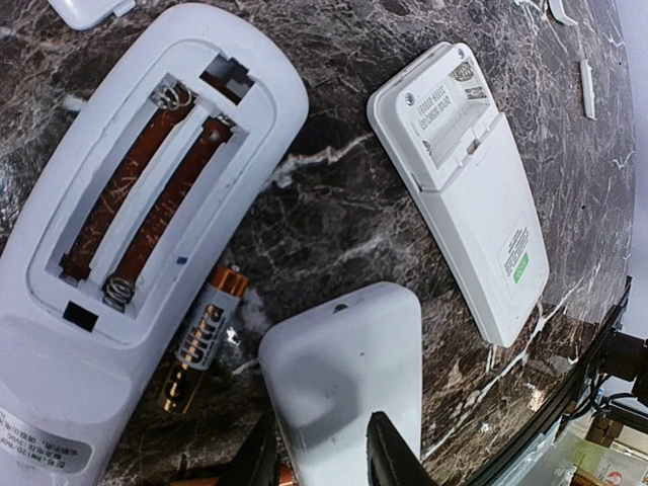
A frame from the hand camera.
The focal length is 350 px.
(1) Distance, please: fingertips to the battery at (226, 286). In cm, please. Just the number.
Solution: 5.1
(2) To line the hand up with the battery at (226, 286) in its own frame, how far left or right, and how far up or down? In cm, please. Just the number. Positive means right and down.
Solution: (-2.4, -4.4)
